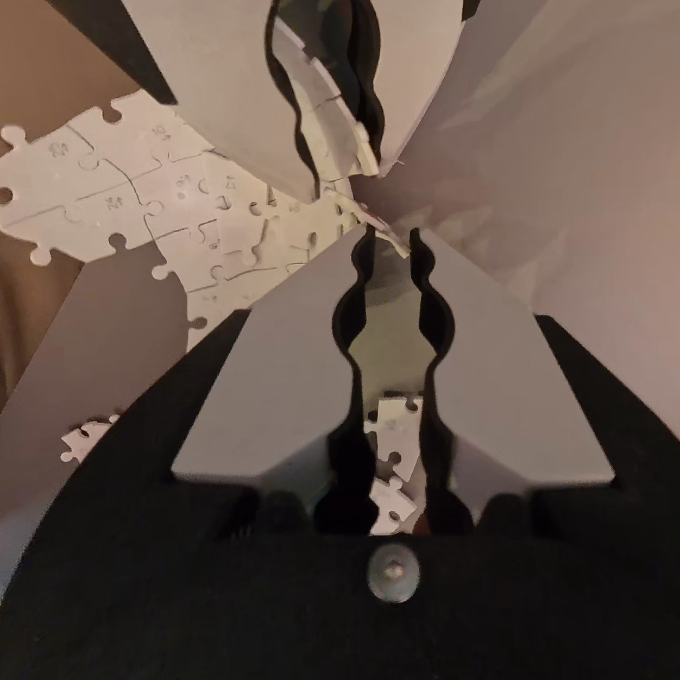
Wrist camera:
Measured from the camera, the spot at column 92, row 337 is 9.3 inches away.
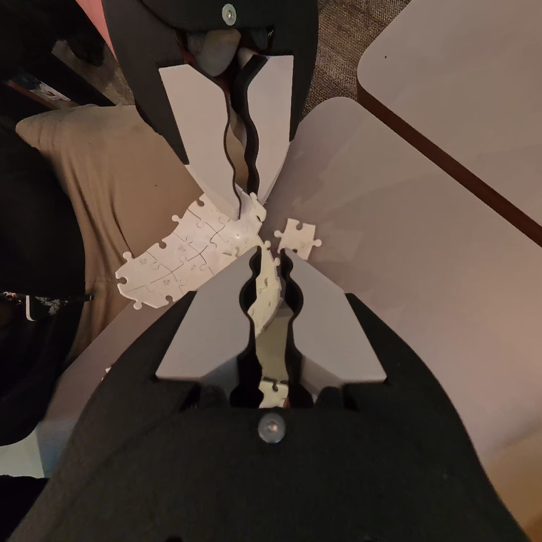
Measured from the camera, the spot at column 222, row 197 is 5.7 inches away.
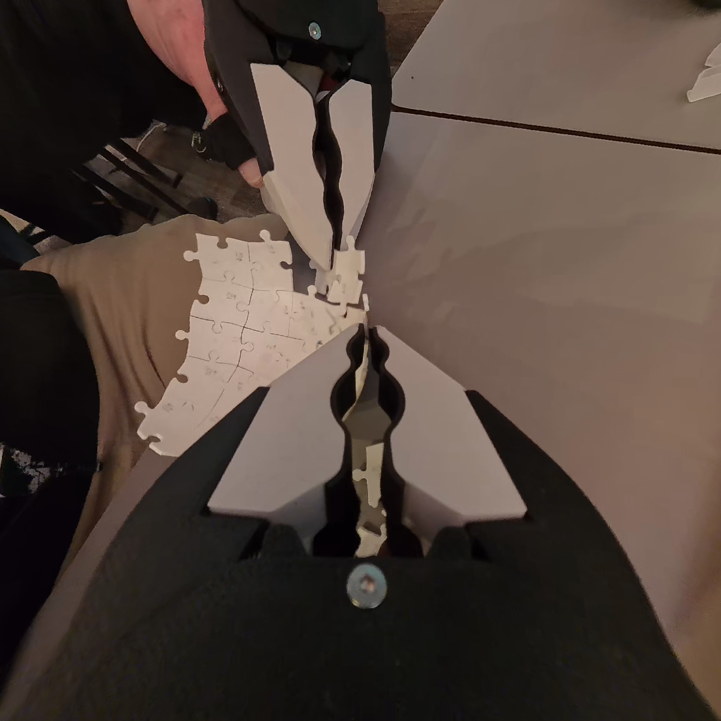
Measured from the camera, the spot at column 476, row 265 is 6.9 inches away.
